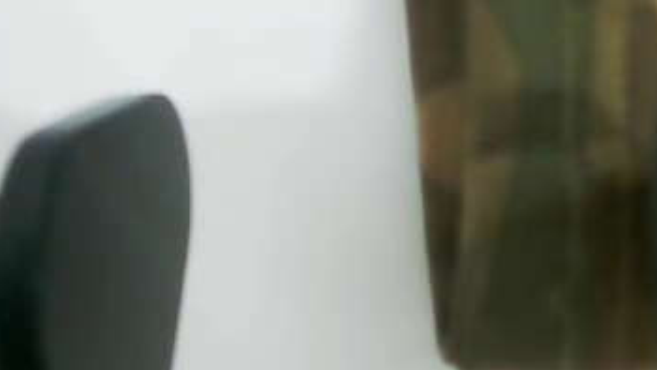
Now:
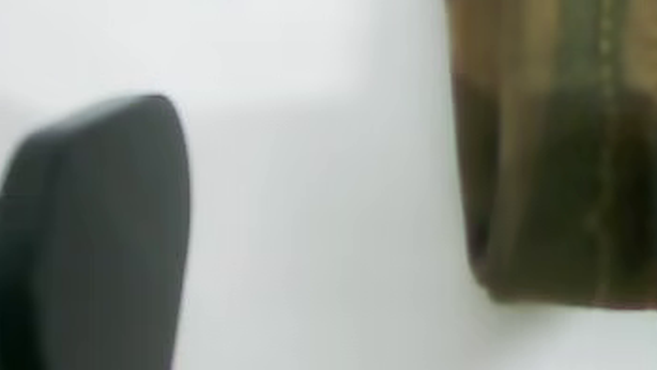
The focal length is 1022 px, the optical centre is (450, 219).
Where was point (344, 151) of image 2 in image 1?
[327, 158]
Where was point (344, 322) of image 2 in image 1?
[327, 329]
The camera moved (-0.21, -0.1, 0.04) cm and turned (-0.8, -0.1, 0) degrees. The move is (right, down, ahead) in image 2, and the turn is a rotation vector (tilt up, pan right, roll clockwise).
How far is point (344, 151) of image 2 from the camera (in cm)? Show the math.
Same point in image 1: (327, 158)
Lens distortion: small
Without the rotation = (327, 158) rotated by (0.8, 0.1, 0) degrees = (329, 144)
Disparity in x = 329 - 344 = -15 px
Pixels from centre = 329 - 450 = -121 px
Depth = (focal length * move right - pixels from centre * move ahead) / disparity = (1022 * (-0.21) - (-121) * 0.04) / (-15) = (-214.62 - (-4.84)) / (-15) = -209.78 / (-15) = 14.0 cm
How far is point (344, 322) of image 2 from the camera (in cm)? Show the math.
Same point in image 1: (327, 329)
Lens distortion: small
Without the rotation = (327, 329) rotated by (0.8, 0.1, 0) degrees = (329, 315)
Disparity in x = 329 - 344 = -15 px
Pixels from centre = 329 - 450 = -121 px
Depth = (focal length * move right - pixels from centre * move ahead) / disparity = (1022 * (-0.21) - (-121) * 0.04) / (-15) = (-214.62 - (-4.84)) / (-15) = -209.78 / (-15) = 14.0 cm
